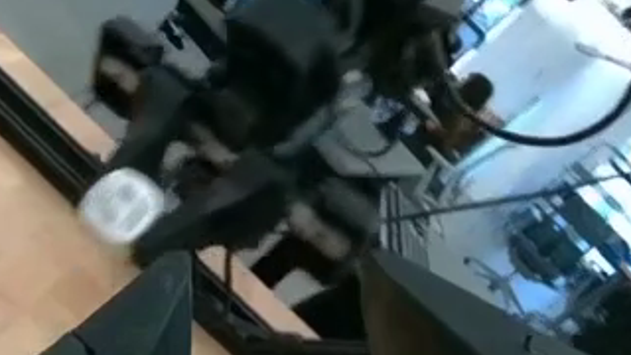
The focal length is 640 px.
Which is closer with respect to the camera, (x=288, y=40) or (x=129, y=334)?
(x=129, y=334)

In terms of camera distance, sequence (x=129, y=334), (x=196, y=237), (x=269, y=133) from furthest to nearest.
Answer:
(x=269, y=133) → (x=196, y=237) → (x=129, y=334)

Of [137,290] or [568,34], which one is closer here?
[137,290]

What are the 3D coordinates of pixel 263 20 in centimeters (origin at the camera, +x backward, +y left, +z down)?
(-30.6, 2.6, -7.6)

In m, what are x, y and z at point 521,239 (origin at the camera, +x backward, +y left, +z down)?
(-4.989, -1.481, 0.453)

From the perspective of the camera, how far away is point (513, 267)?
499.2cm

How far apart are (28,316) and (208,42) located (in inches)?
27.37

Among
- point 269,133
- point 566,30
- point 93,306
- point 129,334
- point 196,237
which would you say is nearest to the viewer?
point 129,334

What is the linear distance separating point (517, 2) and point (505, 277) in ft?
6.674

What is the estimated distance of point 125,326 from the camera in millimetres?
74

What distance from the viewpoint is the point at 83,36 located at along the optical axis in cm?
316.1

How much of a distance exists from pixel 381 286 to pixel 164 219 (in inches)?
8.01

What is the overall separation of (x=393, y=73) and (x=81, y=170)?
1.391ft

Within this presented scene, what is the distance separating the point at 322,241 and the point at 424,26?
0.125m

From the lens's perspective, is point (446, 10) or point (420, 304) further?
point (446, 10)

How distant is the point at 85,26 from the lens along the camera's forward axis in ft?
10.711

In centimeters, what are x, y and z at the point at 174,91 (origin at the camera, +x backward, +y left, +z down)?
(-31.7, 7.2, -4.4)

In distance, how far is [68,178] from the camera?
64.0 centimetres

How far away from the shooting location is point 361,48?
353 millimetres

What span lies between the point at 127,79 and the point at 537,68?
5.079 meters

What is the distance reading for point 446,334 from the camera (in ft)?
0.257

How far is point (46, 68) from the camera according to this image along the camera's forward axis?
2.630 m

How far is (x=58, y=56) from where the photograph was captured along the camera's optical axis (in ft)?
9.165
